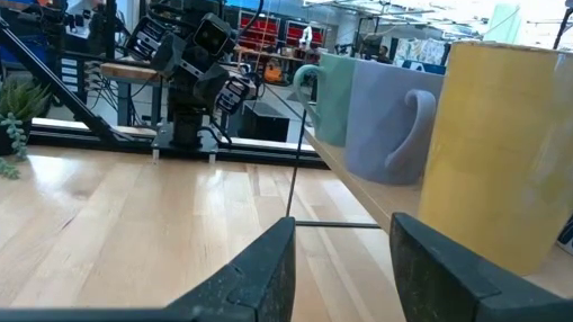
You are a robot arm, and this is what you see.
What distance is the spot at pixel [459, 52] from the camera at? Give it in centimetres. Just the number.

20.0

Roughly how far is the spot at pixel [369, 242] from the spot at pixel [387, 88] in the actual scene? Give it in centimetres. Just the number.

28.9

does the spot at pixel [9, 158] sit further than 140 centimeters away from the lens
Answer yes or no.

No

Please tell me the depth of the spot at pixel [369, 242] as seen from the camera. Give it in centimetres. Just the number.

52.2

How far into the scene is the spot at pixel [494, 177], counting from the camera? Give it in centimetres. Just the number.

19.0

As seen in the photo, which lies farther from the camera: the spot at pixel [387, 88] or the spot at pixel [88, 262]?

spot at pixel [88, 262]

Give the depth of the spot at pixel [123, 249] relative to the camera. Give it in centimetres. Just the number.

42.2

